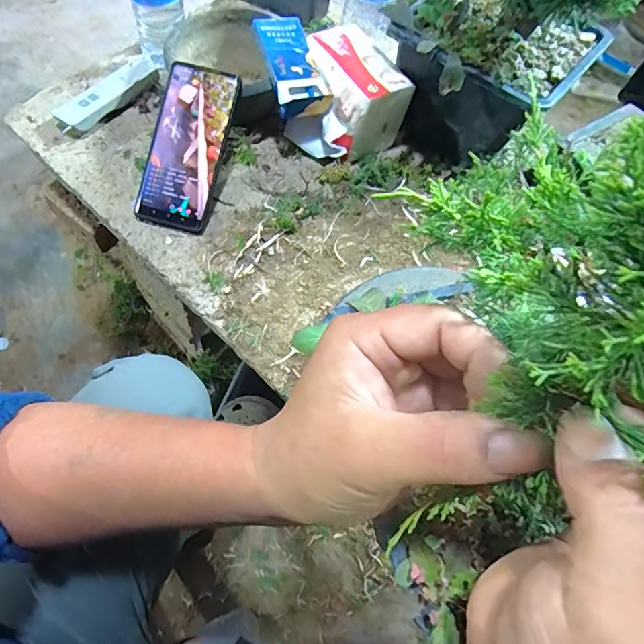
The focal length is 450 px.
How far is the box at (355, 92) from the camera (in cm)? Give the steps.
Edge pixels: (339, 25), (385, 149)
Actual span across the line of sight ≈ 15.0 cm
Span in pixels = √((385 - 339)² + (149 - 25)²) = 132 px
Distance = focal length · actual span / span in pixels = 450 · 15.0 / 132 = 51.1 cm
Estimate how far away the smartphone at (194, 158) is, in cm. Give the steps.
Edge pixels: (207, 68), (167, 228)
Actual span across the line of sight ≈ 17.4 cm
Span in pixels = √((207 - 167)² + (228 - 68)²) = 165 px
Distance = focal length · actual span / span in pixels = 450 · 17.4 / 165 = 47.5 cm
